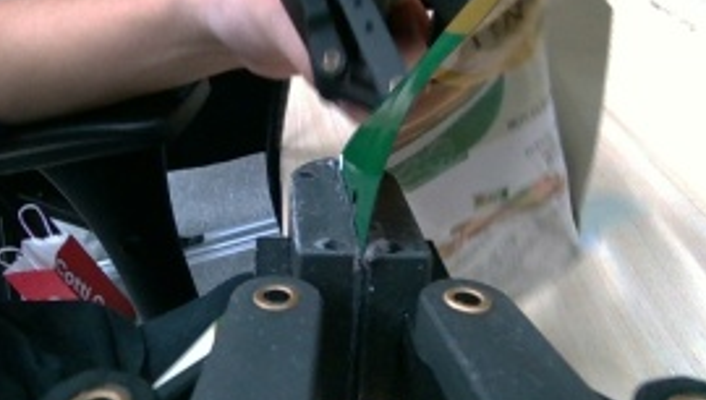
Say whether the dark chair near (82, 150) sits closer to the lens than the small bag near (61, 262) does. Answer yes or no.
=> Yes.
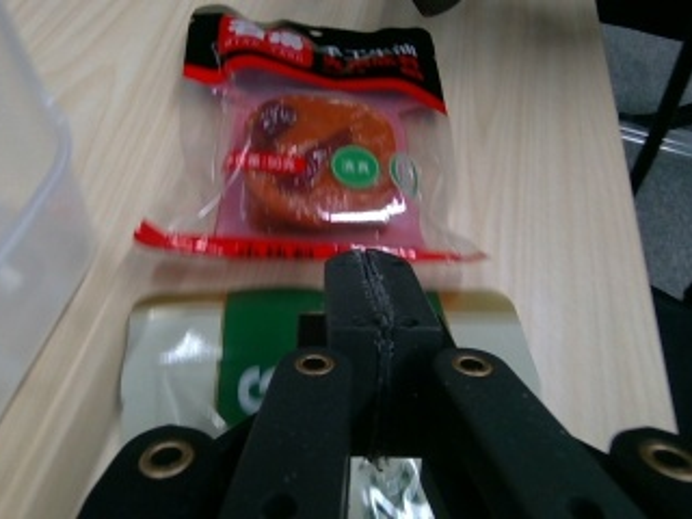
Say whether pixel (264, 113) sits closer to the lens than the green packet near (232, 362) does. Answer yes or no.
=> No.
